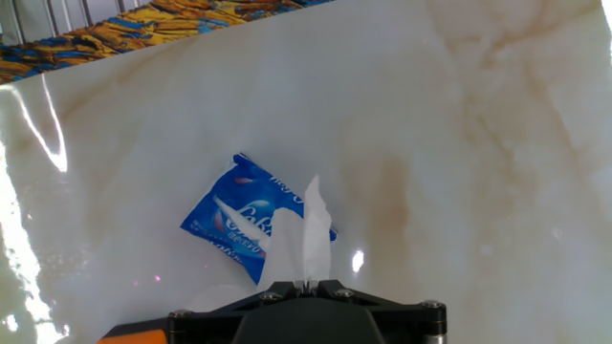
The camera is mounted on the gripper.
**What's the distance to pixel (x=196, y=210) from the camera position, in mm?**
440 mm

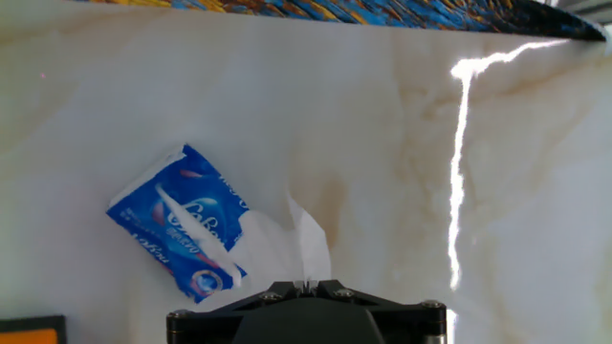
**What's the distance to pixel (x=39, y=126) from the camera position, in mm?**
410 mm

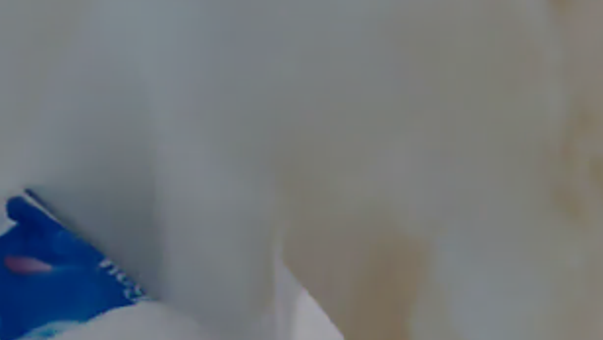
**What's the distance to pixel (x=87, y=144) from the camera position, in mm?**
421 mm

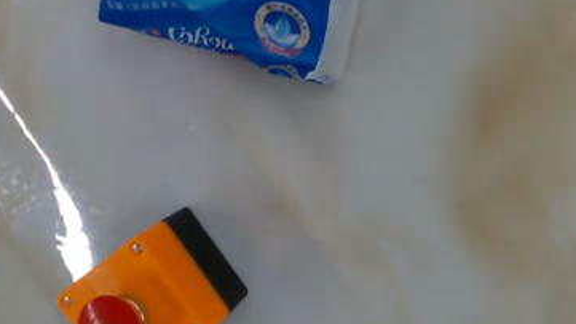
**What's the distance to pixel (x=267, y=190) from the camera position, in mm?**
441 mm

